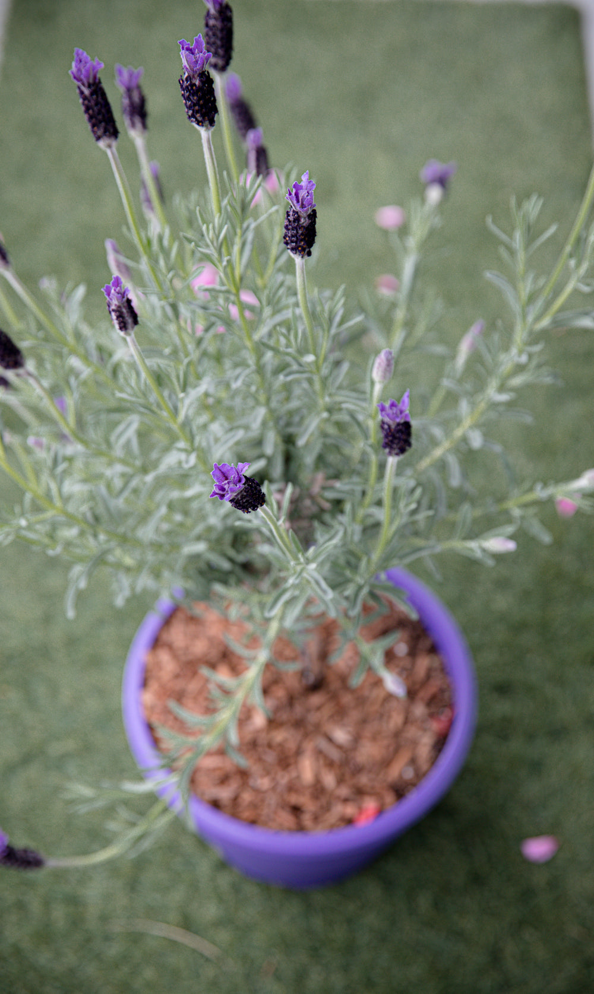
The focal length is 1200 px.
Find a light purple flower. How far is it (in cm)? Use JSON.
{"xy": [132, 99], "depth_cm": 52.6}
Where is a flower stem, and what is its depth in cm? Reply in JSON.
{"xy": [226, 123], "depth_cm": 53.0}
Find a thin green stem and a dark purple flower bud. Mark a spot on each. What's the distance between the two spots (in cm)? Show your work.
Thin green stem: pixel (120, 844), depth ≈ 62.4 cm
Dark purple flower bud: pixel (94, 98), depth ≈ 48.3 cm
Gap across the image ≈ 34.1 cm
Depth gap = 62.4 − 48.3 = 14.1 cm
Distance = √(gap across the image² + depth gap²) = √(34.1² + 14.1²) = 36.9 cm
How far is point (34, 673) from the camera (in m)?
0.87
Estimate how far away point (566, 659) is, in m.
0.87
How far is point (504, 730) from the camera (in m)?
0.84
